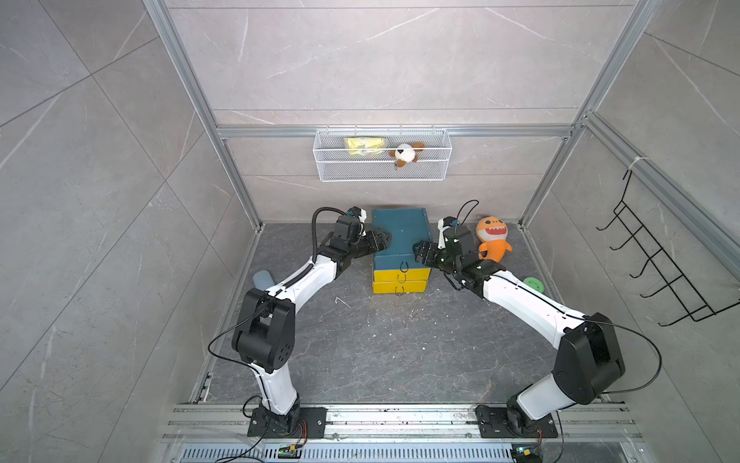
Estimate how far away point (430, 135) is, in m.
0.93
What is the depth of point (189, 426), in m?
0.75
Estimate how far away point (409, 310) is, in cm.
97.0
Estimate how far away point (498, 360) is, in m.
0.86
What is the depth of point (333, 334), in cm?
91.8
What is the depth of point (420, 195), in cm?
117.0
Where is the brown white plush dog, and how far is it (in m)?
(404, 154), 0.865 m
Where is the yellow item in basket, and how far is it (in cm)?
(355, 146), 85.5 cm
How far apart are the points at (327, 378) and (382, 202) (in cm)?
69.1
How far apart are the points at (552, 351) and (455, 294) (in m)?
0.33
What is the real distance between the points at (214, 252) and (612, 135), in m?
1.27
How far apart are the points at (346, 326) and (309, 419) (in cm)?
28.0
